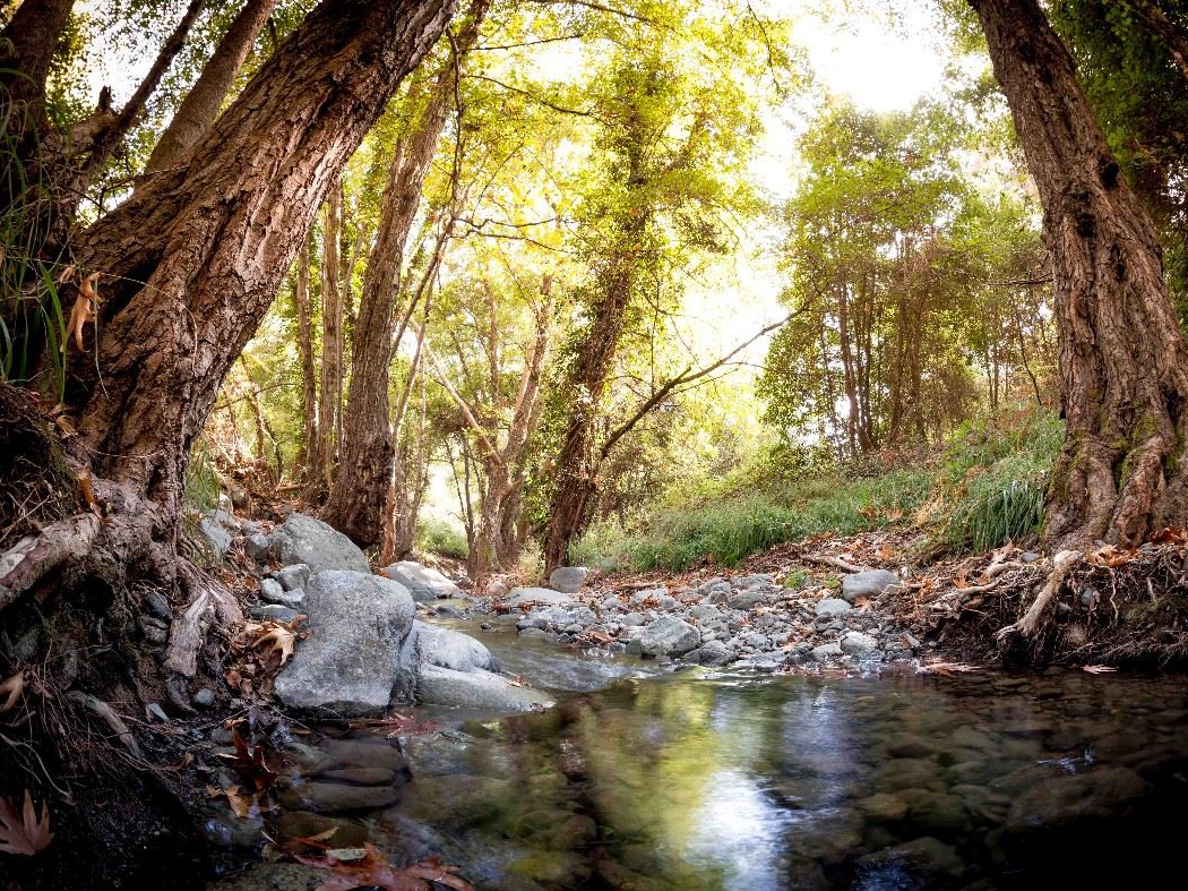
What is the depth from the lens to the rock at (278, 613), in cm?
337.3
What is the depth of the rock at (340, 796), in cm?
215.6
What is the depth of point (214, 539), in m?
3.98
